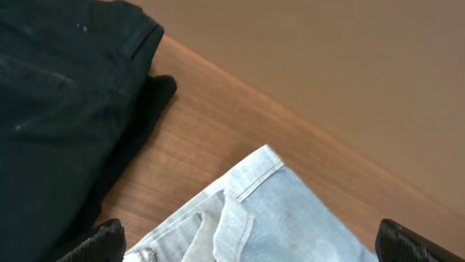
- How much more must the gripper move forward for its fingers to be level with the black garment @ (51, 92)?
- 12 centimeters
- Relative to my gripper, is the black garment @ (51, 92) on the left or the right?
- Left
